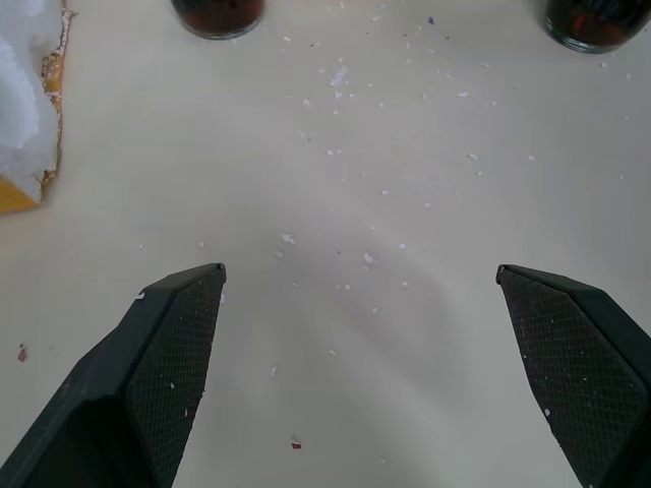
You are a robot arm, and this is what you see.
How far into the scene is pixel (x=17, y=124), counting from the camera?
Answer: 7.6 in.
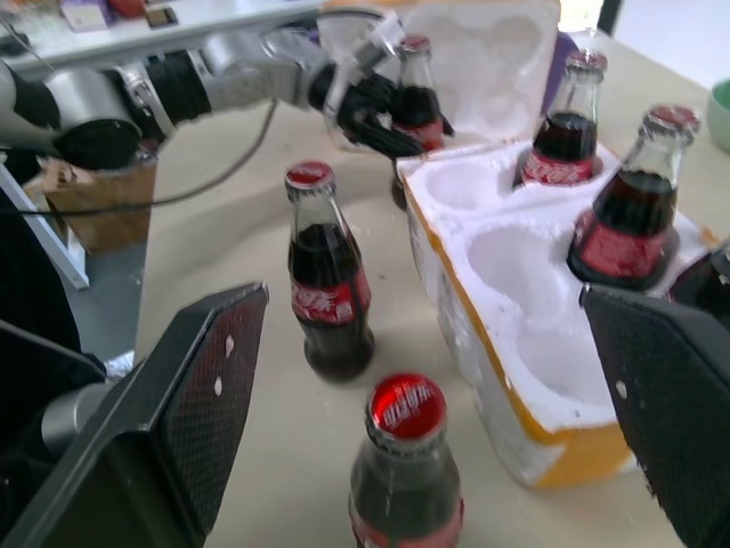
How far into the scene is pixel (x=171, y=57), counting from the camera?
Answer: 15.9 in.
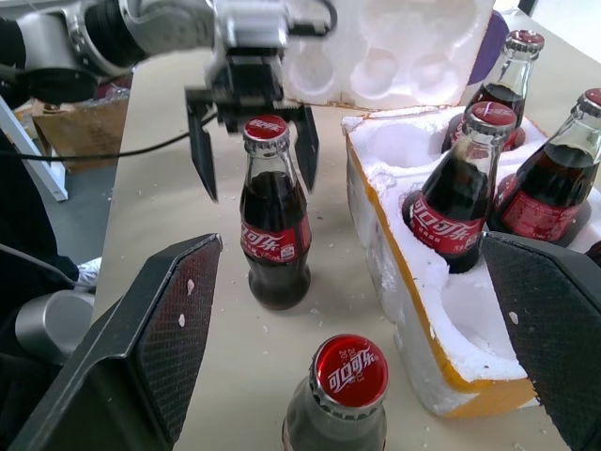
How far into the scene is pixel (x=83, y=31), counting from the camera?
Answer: 12.7 in.
